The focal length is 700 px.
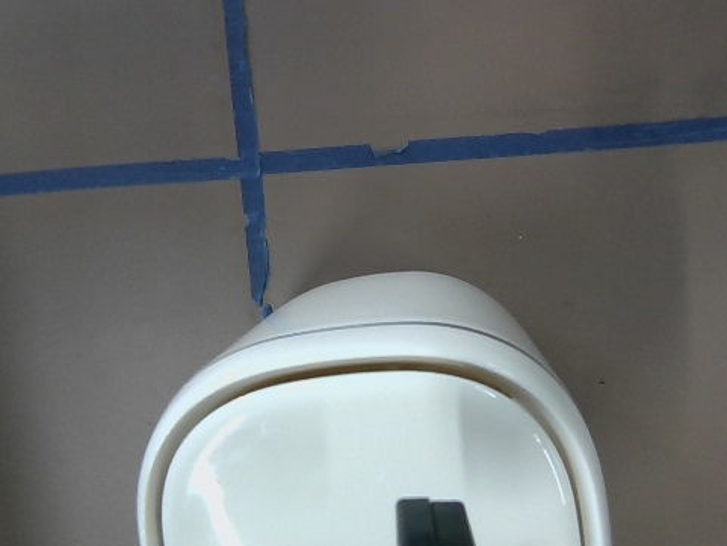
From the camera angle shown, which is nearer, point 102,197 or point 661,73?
point 661,73

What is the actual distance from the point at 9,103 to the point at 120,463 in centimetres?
17.4

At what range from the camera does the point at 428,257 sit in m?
0.308

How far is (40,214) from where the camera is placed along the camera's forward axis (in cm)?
32.2

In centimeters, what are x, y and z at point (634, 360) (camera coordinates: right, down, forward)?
(12.1, 3.9, 30.8)

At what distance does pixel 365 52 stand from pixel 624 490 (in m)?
0.230

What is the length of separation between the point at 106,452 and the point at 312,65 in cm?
20.8

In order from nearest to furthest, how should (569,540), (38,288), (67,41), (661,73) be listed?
1. (569,540)
2. (661,73)
3. (67,41)
4. (38,288)

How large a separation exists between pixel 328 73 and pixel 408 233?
0.076 m

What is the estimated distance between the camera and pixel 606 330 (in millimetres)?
307

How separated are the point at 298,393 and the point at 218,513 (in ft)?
0.141

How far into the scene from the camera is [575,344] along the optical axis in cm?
30.9

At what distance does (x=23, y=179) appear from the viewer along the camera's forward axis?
12.59 inches

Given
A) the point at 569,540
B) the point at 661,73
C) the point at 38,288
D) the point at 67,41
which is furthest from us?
the point at 38,288

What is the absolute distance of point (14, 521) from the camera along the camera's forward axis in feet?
1.160

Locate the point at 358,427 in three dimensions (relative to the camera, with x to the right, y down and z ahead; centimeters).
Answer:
(-0.1, 4.1, 18.4)

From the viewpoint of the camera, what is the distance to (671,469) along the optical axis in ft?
1.034

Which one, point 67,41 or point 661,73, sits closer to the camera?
point 661,73

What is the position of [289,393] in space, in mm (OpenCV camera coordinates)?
(-19, 32, 184)

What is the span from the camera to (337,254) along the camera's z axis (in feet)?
1.024

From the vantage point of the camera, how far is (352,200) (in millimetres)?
307

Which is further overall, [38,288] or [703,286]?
[38,288]

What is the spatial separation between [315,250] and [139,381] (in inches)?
4.18
